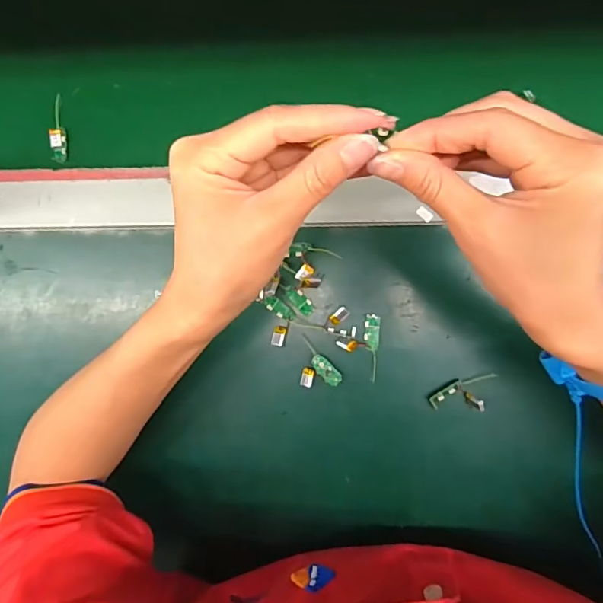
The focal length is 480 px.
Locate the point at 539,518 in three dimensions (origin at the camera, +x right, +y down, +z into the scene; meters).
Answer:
(0.179, 0.163, 0.363)

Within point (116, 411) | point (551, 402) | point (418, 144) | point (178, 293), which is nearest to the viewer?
point (418, 144)

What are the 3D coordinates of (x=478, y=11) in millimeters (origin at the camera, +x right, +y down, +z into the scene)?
(274, -450, 750)

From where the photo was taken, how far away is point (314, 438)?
1.281 ft

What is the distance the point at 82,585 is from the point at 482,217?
285 mm

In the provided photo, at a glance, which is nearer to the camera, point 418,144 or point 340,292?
point 418,144

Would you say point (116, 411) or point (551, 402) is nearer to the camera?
point (116, 411)

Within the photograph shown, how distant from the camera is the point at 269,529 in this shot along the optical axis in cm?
40.2

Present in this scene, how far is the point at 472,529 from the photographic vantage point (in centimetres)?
38.0

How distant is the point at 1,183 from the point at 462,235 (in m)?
0.386

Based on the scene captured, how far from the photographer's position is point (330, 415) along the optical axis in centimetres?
38.7

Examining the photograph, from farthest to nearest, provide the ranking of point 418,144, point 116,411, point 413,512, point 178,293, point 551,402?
point 413,512 > point 551,402 > point 116,411 > point 178,293 > point 418,144

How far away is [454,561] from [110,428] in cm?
24.5

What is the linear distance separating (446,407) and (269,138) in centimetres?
26.3

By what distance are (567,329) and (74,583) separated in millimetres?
287

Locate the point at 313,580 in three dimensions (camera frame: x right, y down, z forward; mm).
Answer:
(7, 176, 306)

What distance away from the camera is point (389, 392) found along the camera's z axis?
1.254 feet

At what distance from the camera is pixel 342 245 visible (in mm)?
384

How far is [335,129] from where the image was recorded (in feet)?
0.675

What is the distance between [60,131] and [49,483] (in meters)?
0.280

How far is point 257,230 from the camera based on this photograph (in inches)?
8.33

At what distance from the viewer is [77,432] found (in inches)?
11.67

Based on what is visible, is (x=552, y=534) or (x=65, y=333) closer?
(x=552, y=534)
